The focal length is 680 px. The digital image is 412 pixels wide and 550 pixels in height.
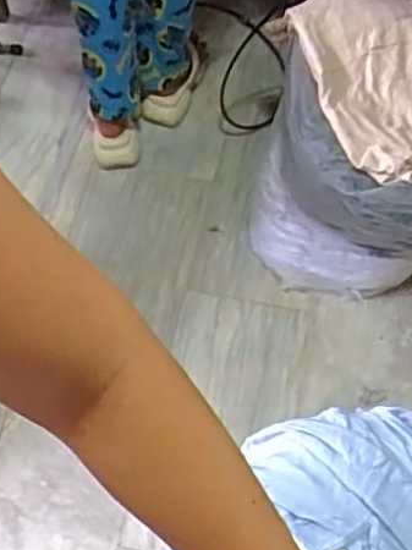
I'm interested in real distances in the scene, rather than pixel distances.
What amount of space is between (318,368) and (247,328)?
0.181 m

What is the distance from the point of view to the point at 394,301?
1.547 metres

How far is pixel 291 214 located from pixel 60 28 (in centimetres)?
90.1

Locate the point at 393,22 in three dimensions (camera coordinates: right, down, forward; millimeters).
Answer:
(344, -451, 1374)

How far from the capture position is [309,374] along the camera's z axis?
4.764 feet

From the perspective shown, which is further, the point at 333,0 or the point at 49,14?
the point at 49,14

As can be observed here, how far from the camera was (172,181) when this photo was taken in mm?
1711

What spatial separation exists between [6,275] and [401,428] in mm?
713

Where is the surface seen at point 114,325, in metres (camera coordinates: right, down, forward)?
(-0.043, 0.025, 0.324)

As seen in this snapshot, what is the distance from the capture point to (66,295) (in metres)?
0.302

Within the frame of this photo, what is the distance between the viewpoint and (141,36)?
1608 mm

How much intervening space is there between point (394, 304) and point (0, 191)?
1362mm

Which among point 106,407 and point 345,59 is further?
point 345,59

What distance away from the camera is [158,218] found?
1.669 m

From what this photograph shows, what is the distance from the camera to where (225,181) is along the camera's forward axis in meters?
1.675

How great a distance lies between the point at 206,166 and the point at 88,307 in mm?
1426

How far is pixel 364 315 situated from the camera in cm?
152.0

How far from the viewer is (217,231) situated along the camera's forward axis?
1.624 meters

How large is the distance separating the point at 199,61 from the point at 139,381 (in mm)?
1662

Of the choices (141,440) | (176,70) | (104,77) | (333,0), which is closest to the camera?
(141,440)

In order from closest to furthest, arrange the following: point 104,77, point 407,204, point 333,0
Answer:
point 407,204
point 333,0
point 104,77

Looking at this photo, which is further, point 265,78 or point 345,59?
point 265,78

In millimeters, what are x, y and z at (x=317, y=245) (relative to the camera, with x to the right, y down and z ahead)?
(231, -54, 1464)
